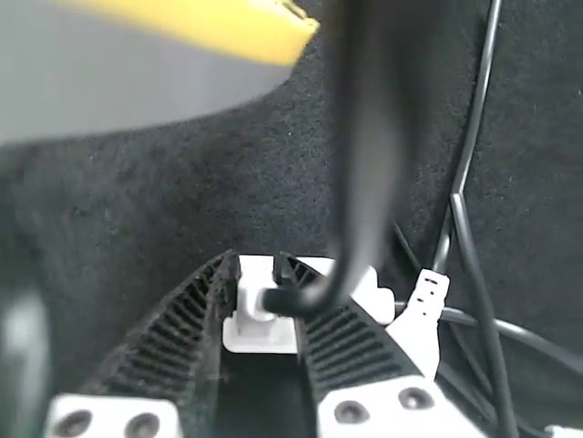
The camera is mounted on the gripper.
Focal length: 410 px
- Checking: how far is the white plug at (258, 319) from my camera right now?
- 4.8 inches
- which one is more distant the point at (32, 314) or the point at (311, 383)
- the point at (32, 314)
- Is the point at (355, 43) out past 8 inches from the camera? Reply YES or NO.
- NO
